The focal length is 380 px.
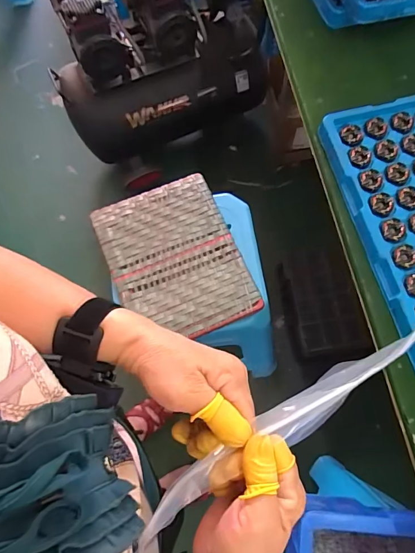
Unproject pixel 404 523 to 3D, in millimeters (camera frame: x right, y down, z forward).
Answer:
(258, 320, 440)

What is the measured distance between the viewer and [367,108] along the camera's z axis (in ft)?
1.69

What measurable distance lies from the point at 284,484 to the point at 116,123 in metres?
1.15

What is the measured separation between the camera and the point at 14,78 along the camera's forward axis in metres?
1.58

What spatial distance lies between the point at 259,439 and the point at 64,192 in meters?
1.36

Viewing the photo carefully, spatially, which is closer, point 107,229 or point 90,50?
point 107,229

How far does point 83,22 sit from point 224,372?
0.99 metres

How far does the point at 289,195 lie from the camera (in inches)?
51.25

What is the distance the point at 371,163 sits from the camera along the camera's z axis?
497 mm

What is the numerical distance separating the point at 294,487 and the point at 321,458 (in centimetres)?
90.2

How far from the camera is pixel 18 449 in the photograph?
20.2cm

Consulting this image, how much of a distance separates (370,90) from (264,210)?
750 mm

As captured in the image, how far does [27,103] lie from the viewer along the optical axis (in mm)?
1587

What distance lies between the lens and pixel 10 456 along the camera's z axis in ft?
0.65

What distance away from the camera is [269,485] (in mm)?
238

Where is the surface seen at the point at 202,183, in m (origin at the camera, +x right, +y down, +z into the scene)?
(0.003, -0.180, 0.767)

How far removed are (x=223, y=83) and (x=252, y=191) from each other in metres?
0.35

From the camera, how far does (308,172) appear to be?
1.31 metres

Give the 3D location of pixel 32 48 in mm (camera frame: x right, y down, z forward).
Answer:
(-650, -882, 1636)
